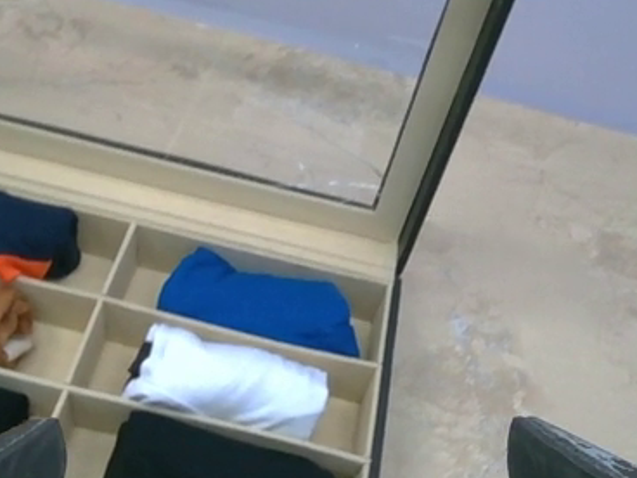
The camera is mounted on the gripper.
Where along the depth axis is point x=149, y=142, counting from the camera, in m?
0.554

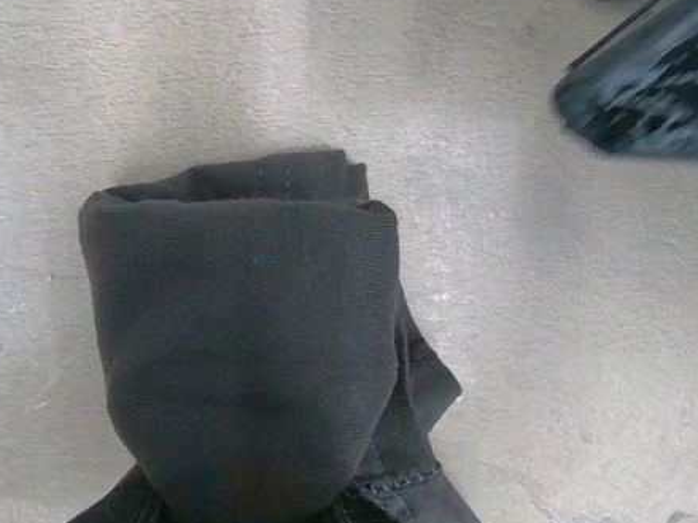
Where along the depth axis is point x=463, y=444, counting from the camera, in m?
0.170

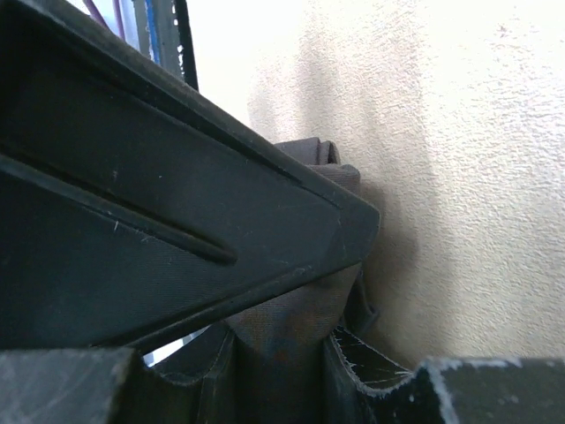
Where along the depth axis is point x=84, y=116, counting from the camera, in m?
0.066

